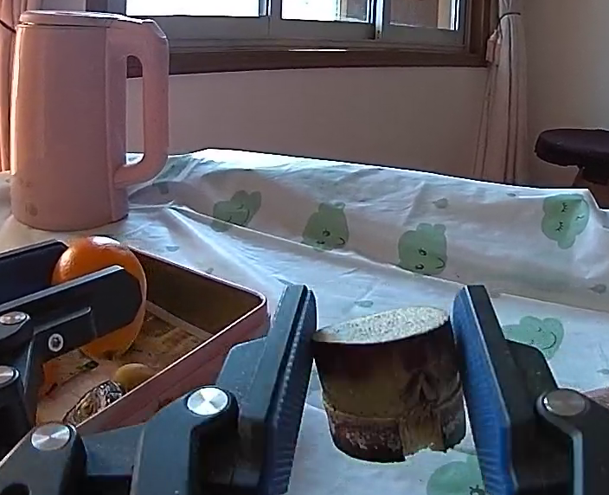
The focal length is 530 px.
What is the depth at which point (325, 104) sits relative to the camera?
1684 millimetres

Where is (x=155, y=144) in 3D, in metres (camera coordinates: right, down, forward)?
(-0.150, -0.097, 0.507)

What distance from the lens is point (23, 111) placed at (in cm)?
47.6

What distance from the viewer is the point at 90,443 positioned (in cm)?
8.3

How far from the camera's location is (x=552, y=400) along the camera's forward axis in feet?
0.250

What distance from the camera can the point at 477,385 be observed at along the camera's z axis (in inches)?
3.69

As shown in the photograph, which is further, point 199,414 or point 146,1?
point 146,1

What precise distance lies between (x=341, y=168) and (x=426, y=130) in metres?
1.668

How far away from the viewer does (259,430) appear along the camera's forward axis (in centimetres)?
8.1

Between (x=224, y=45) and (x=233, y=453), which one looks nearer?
(x=233, y=453)

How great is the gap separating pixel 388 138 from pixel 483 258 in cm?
158.7

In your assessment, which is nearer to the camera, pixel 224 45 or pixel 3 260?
pixel 3 260

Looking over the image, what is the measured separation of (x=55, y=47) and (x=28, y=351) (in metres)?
0.432

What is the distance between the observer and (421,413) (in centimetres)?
10.7

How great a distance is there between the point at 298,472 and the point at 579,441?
0.622 ft

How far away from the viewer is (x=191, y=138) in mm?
1408

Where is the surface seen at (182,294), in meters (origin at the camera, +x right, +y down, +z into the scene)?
(-0.081, 0.032, 0.346)

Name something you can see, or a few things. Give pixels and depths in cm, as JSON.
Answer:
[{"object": "pink kettle", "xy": [85, 121], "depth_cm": 48.3}, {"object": "short dark sugarcane chunk", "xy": [387, 385], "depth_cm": 10.6}, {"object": "metal tray", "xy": [210, 303], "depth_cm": 33.2}]
